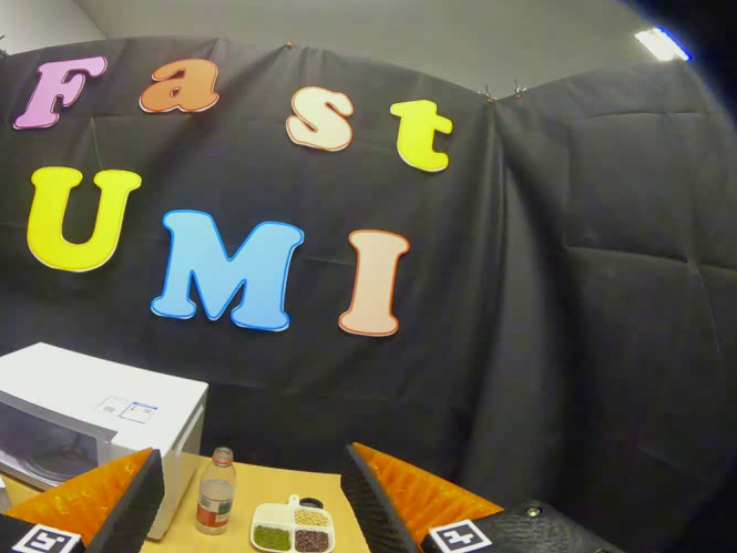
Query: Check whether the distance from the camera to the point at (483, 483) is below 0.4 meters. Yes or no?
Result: no
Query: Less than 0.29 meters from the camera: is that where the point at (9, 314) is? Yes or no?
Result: no
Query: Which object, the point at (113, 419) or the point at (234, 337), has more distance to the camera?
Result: That's the point at (234, 337).
